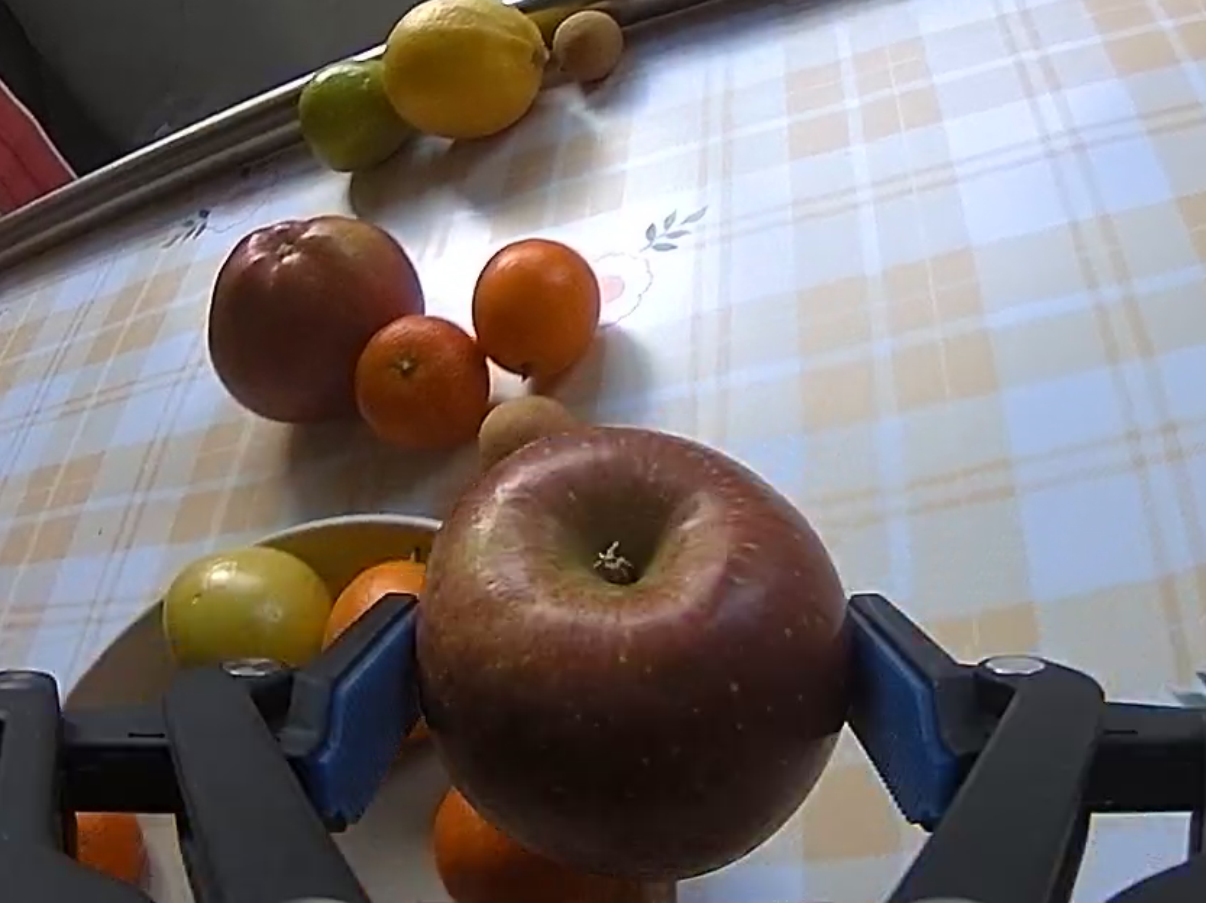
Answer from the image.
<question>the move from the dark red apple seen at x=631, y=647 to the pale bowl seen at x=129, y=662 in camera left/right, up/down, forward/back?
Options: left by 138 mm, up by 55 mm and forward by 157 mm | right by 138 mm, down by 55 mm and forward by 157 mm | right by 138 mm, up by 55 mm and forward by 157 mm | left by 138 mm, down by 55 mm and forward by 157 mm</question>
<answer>left by 138 mm, down by 55 mm and forward by 157 mm</answer>
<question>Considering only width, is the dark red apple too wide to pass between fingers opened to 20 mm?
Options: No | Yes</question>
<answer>Yes</answer>
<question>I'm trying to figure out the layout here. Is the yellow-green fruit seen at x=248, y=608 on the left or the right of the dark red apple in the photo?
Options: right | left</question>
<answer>left</answer>
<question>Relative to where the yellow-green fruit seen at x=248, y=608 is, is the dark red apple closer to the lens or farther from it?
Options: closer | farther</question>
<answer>closer</answer>
